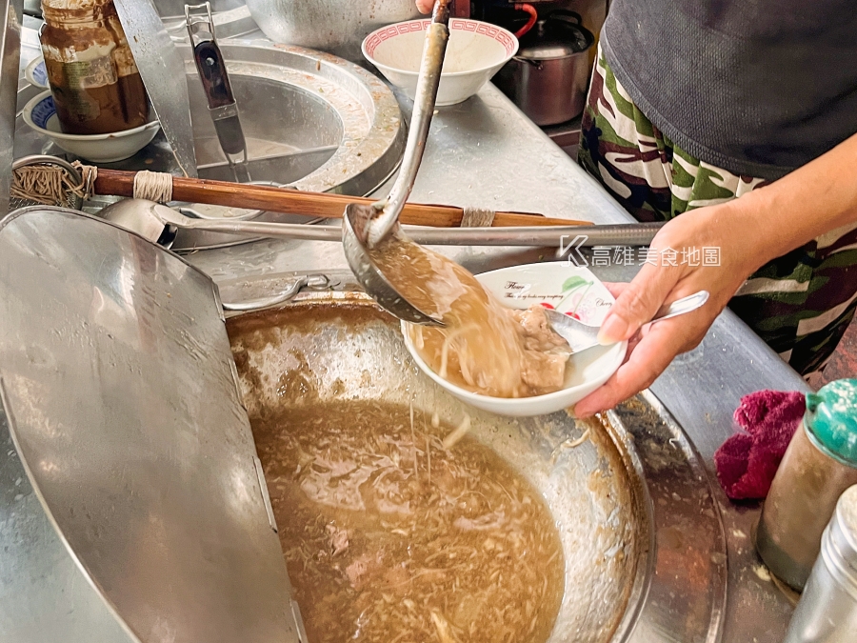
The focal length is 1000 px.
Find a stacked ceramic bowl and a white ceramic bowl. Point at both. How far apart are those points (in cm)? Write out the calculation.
Stacked ceramic bowl: at (458, 60), depth ≈ 107.9 cm
White ceramic bowl: at (562, 299), depth ≈ 75.3 cm
Gap across the image ≈ 27.5 cm
Depth gap = 107.9 - 75.3 = 32.6 cm
Distance = √(gap across the image² + depth gap²) = √(27.5² + 32.6²) = 42.6 cm
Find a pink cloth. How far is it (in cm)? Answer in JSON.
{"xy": [758, 442], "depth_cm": 65.9}
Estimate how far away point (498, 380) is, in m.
0.69
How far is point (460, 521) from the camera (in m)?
0.74
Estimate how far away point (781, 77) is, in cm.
79.0
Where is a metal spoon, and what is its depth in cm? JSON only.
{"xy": [510, 237], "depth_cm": 80.2}
